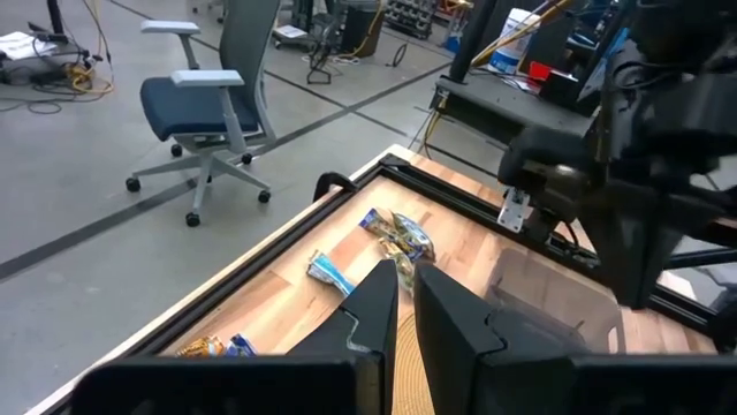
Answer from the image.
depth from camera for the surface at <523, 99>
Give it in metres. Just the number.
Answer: 1.15
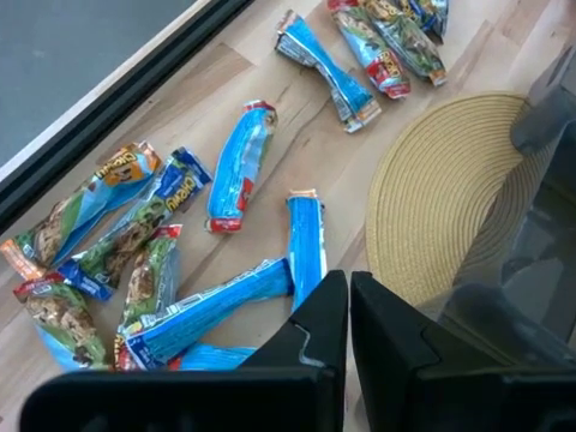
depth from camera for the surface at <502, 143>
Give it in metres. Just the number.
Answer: 0.40
